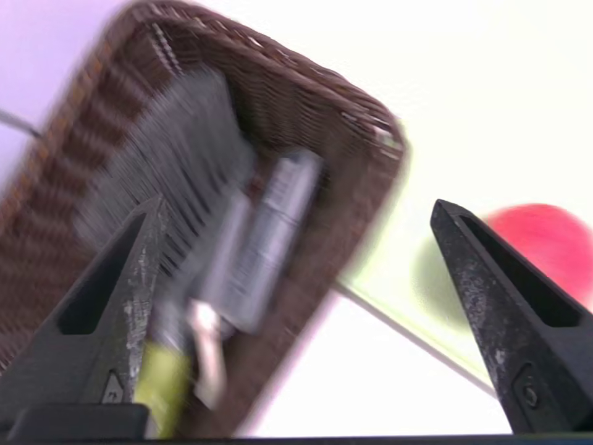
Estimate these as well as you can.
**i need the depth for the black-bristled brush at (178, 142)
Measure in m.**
That's 0.223 m.

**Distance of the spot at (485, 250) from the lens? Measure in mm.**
About 106 mm.

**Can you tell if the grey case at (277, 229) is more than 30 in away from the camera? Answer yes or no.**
No.

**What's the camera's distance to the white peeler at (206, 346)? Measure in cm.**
24.2 cm.

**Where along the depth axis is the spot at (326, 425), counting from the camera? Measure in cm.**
Roughly 28.4 cm from the viewpoint.

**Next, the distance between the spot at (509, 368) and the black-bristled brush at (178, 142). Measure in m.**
Roughly 0.192 m in a straight line.

